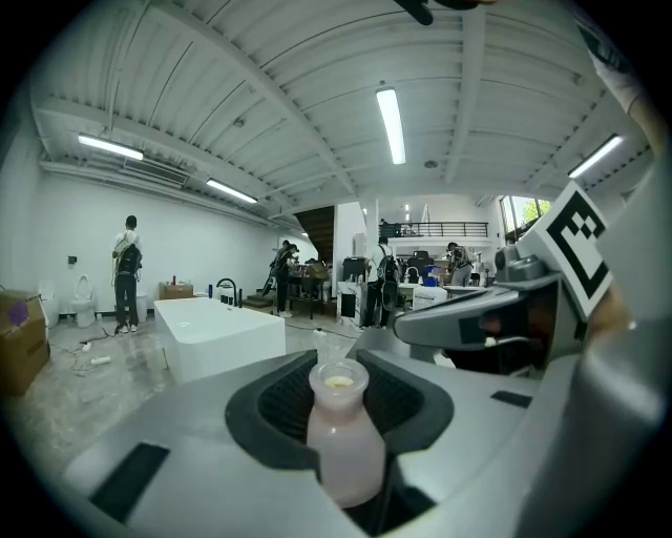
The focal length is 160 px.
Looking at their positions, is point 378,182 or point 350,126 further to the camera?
point 378,182

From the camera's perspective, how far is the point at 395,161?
80.85 inches

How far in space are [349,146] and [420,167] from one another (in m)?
1.453

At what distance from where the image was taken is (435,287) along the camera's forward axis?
382 millimetres

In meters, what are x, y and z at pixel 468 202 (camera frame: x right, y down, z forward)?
(6.139, -3.207, 5.764)

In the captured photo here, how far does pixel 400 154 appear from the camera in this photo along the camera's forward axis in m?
1.901

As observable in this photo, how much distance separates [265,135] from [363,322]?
371.7cm

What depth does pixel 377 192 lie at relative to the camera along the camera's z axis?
3.342 meters

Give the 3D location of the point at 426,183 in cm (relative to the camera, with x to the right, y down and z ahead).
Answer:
(193.6, -188.7, 288.0)

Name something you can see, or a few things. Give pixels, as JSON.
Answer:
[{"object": "small pink bottle", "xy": [343, 437]}]

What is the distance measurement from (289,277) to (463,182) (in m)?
4.392

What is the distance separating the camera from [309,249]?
7.039 meters

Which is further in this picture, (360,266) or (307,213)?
(307,213)

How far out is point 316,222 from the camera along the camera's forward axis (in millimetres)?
4832

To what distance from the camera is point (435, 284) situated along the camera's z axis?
386mm

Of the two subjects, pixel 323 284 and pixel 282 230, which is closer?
pixel 323 284

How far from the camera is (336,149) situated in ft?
7.576

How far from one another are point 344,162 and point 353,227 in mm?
2398
